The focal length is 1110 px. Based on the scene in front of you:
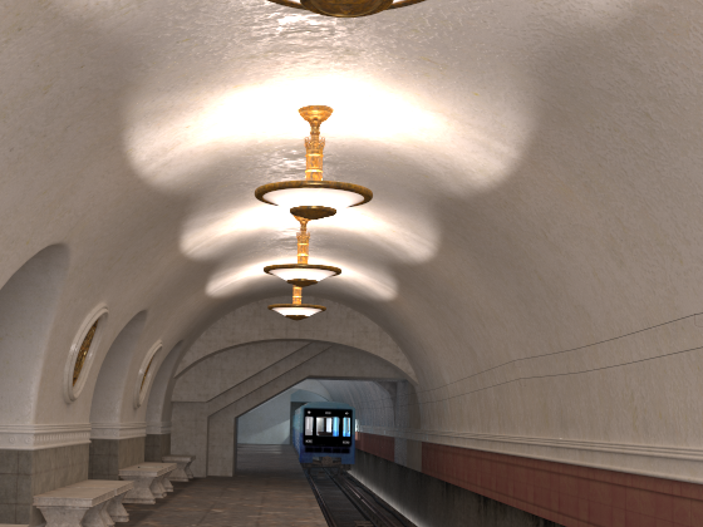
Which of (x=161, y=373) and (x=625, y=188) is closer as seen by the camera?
(x=625, y=188)

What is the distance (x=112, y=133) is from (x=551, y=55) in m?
3.29

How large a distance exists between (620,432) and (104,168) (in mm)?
5175

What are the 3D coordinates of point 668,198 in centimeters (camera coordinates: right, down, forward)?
(209, -42, 766)

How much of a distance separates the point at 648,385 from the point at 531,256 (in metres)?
2.16

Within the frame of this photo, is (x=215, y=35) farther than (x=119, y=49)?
Yes

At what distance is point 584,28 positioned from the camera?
21.8 ft

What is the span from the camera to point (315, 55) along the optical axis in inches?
324

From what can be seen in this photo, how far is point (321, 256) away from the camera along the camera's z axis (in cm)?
1806

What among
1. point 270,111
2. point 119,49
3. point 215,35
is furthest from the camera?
point 270,111

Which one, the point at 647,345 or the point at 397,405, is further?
the point at 397,405

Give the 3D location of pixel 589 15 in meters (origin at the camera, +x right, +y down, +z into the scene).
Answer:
(1.32, -1.38, 6.46)

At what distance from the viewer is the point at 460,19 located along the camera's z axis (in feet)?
23.7

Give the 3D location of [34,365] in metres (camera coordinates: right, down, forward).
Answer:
(-3.19, 1.03, 10.94)

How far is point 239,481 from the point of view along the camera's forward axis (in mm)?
23746

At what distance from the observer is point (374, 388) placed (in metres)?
33.9

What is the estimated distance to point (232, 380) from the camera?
2441cm

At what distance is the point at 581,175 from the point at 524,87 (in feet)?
3.50

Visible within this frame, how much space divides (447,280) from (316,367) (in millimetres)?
11419

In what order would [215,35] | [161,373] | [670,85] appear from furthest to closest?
[161,373]
[215,35]
[670,85]

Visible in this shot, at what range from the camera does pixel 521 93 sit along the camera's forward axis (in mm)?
8015

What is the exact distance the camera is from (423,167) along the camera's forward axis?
35.9ft

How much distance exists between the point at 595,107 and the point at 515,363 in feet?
23.3
